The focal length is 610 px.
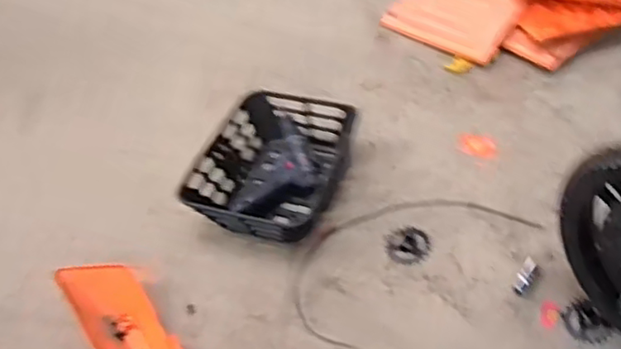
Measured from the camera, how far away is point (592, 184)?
83.6 cm

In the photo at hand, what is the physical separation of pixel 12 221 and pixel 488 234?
3.108 feet

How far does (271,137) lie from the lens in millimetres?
1352

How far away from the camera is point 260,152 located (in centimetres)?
136.2

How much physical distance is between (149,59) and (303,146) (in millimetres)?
602

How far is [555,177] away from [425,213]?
28.0 centimetres

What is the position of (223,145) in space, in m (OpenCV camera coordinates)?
(-0.162, -0.058, 1.285)

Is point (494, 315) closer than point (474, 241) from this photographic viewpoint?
Yes

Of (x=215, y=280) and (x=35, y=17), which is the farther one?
(x=35, y=17)

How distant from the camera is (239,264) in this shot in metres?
1.217

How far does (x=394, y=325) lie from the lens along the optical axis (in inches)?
41.47

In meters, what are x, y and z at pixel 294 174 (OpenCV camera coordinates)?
(-0.023, 0.000, 1.238)

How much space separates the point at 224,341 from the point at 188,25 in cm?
98.7

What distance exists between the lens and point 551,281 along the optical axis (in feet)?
3.364

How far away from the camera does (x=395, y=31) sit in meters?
1.601

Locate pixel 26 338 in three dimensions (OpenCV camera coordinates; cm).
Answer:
(-47.4, 28.6, 117.6)

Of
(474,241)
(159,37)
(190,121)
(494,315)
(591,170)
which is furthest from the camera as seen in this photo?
(159,37)

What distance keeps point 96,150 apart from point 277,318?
60.8 centimetres

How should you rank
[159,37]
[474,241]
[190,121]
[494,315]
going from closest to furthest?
1. [494,315]
2. [474,241]
3. [190,121]
4. [159,37]

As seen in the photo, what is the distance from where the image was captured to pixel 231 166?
1293mm

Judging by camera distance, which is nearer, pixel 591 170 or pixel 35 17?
pixel 591 170

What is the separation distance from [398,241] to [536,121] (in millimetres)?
426

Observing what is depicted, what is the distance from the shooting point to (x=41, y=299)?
1222 millimetres
